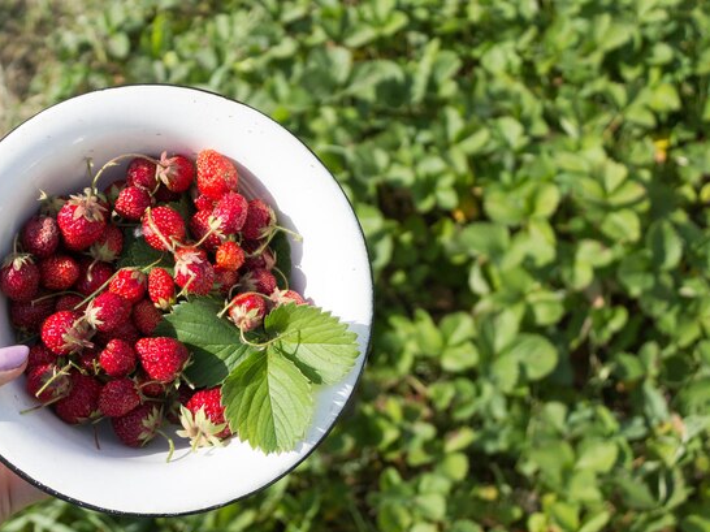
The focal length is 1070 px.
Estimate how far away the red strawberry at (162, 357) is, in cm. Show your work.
Edges: (138, 357), (190, 357)
Actual size ≈ 2.3 cm
Apparent size = 190 − 138 = 52 px
Distance = focal length × actual size / apparent size = 1070 × 2.3 / 52 = 47.3 cm
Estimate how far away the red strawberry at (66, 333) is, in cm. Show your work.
Edges: (40, 333), (94, 333)
Actual size ≈ 2.4 cm
Apparent size = 94 − 40 = 54 px
Distance = focal length × actual size / apparent size = 1070 × 2.4 / 54 = 47.6 cm
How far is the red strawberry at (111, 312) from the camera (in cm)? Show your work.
Edges: (118, 295), (97, 330)
Actual size ≈ 1.8 cm
Apparent size = √((118 − 97)² + (330 − 295)²) = 41 px
Distance = focal length × actual size / apparent size = 1070 × 1.8 / 41 = 47.0 cm
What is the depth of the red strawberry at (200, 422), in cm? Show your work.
Edges: (204, 389), (204, 447)
Actual size ≈ 2.6 cm
Apparent size = 447 − 389 = 58 px
Distance = focal length × actual size / apparent size = 1070 × 2.6 / 58 = 48.0 cm
